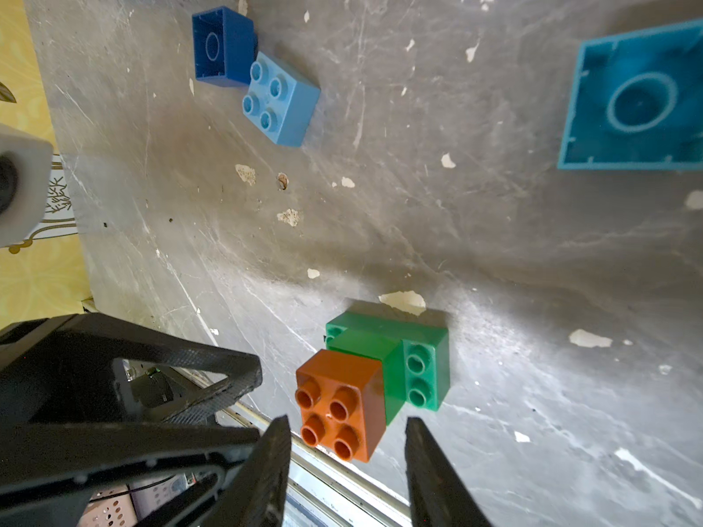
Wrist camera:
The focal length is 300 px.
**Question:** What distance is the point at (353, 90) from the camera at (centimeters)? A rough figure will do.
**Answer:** 15 cm.

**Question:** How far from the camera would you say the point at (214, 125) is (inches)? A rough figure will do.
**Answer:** 8 in.

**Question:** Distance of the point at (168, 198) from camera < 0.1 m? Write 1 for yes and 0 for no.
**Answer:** 0

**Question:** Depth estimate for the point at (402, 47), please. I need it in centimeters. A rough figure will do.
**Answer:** 13 cm.

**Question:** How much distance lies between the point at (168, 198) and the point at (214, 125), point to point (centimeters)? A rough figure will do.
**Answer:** 10 cm.

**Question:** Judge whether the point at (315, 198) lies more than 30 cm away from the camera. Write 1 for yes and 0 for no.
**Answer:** 0

